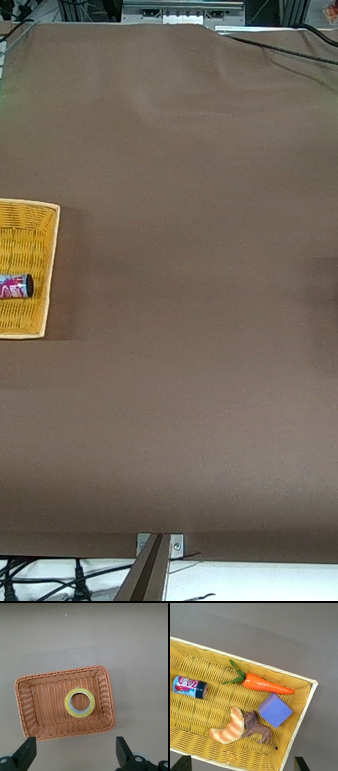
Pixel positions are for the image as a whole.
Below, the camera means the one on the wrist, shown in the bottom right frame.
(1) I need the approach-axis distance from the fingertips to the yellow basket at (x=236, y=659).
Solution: The yellow basket at (x=236, y=659) is 26.4 centimetres ahead.
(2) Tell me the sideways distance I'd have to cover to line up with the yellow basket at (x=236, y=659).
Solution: Should be 3.2 centimetres left.
